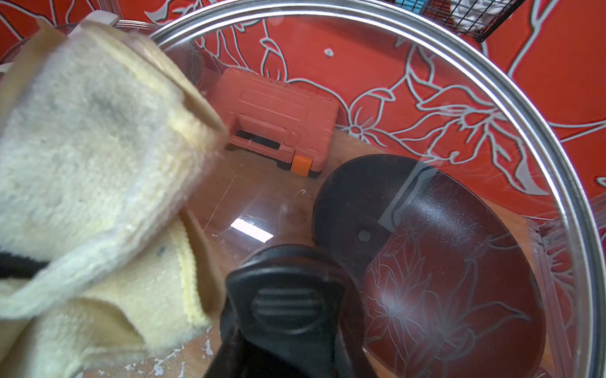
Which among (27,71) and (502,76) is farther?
(502,76)

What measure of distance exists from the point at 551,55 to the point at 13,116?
588mm

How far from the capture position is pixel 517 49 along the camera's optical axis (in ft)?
1.277

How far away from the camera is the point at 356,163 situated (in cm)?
40.8

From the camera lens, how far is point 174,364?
0.874 feet

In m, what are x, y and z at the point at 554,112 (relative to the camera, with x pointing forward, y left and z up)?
(0.424, -0.423, 0.120)

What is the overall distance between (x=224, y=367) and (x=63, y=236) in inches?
2.82

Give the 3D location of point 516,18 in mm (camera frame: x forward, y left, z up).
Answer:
(367, -312, 234)

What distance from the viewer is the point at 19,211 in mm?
75

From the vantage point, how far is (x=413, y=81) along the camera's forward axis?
1.551ft

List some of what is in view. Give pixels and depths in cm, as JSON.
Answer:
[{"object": "pot lid", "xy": [416, 104], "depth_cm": 49.9}]

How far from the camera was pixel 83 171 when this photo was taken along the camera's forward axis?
80 millimetres

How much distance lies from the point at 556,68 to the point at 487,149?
0.150m

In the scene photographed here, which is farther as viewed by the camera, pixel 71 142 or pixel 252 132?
pixel 252 132

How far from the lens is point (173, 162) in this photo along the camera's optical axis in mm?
80

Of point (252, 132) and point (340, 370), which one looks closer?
point (340, 370)

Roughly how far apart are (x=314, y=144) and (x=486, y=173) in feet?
1.260

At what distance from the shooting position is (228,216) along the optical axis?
1.273 feet
